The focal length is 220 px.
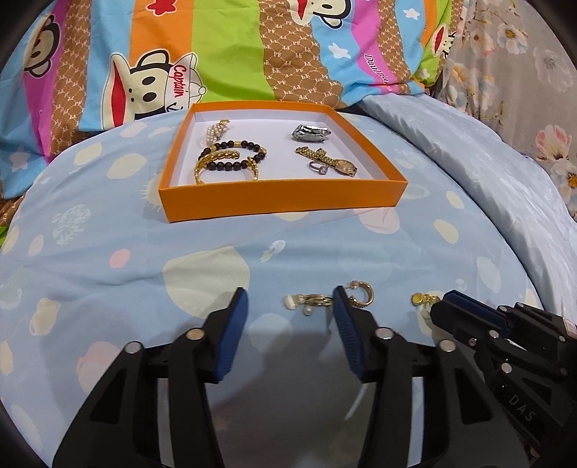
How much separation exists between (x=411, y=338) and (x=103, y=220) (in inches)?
9.97

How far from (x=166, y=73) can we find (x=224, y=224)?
37.7 centimetres

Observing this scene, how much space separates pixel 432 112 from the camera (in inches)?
18.54

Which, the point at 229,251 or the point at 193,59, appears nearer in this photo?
the point at 229,251

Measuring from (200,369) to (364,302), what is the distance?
10.5 centimetres

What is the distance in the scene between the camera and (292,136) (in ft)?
0.891

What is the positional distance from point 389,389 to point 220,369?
2.20 inches

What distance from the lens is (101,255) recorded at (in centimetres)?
12.3

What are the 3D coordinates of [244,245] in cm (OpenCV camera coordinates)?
(-2.9, 0.8, 14.8)

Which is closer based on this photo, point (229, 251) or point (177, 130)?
point (229, 251)

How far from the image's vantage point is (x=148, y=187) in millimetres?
174

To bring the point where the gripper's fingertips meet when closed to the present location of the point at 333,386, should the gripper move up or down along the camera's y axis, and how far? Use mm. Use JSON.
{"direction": "down", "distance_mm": 47}

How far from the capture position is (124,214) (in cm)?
15.0

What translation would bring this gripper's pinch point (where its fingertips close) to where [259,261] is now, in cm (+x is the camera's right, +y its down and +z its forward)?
(-1.8, -1.7, 1.1)

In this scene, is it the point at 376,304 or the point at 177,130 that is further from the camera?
the point at 177,130

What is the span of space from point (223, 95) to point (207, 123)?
0.142 meters

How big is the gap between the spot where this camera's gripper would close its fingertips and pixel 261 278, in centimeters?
1.8

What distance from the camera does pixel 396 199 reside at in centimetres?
19.5

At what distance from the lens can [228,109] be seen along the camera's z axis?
27.8 centimetres

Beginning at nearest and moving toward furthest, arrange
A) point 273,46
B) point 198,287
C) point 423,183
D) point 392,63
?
point 198,287 < point 423,183 < point 273,46 < point 392,63

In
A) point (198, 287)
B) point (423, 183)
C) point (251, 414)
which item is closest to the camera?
point (251, 414)

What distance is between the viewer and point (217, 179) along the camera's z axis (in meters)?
0.192

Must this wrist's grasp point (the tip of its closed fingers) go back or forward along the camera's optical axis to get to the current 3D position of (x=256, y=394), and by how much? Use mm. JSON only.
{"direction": "back", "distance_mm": 41}

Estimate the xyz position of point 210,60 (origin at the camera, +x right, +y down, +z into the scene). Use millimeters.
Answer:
(-151, -335, 312)

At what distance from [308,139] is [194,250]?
0.661ft

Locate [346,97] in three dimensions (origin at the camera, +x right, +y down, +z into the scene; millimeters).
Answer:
(122, -287, 393)

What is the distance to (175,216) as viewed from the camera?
149mm
